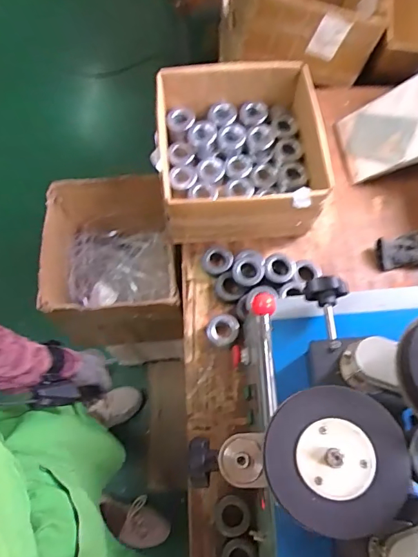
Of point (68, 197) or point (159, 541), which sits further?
point (159, 541)

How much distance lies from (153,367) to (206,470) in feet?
2.995

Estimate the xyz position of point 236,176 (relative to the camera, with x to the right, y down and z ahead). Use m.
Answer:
(0.061, -0.226, 0.981)

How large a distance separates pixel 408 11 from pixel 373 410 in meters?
1.309

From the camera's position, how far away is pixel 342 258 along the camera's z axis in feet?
3.084

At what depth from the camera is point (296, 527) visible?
23.79 inches

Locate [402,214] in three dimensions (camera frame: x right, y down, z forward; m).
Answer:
(0.466, -0.155, 1.065)

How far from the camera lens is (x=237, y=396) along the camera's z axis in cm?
84.6

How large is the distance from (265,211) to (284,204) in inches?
1.53

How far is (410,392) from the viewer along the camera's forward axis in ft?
1.466

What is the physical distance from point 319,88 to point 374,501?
1001 millimetres

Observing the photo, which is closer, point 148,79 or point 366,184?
point 366,184

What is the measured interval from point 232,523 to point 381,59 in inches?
41.20

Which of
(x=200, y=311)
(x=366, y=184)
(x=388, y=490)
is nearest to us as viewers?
(x=388, y=490)

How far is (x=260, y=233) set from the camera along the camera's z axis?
0.930 metres

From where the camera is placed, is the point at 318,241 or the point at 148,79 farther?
the point at 148,79

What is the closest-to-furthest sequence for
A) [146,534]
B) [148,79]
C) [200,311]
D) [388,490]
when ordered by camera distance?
[388,490], [200,311], [146,534], [148,79]

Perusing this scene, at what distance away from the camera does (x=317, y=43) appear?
1.031 m

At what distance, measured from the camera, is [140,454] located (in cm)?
137.7

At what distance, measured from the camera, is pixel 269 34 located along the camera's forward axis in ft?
3.411

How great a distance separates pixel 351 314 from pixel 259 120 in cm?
51.5

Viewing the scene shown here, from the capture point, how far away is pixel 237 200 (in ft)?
2.675

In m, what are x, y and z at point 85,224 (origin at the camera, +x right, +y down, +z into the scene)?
(-0.324, -0.143, 1.160)
